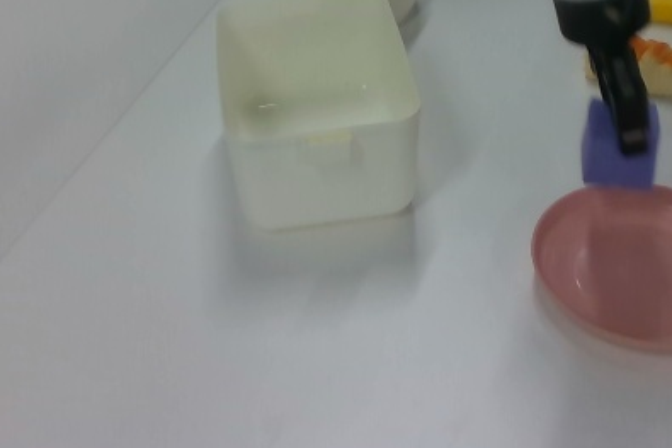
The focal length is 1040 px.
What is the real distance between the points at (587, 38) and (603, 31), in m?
0.01
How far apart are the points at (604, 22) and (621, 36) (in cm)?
2.0
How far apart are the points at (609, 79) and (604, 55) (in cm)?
2.1
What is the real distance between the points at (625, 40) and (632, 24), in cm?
1.4
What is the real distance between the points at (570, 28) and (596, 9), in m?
0.03
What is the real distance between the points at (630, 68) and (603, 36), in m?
0.04
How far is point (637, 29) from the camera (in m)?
0.83
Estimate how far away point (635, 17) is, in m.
0.82
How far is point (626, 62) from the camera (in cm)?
84.2
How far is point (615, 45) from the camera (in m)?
0.83
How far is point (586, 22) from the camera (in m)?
0.83
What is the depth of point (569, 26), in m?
0.84
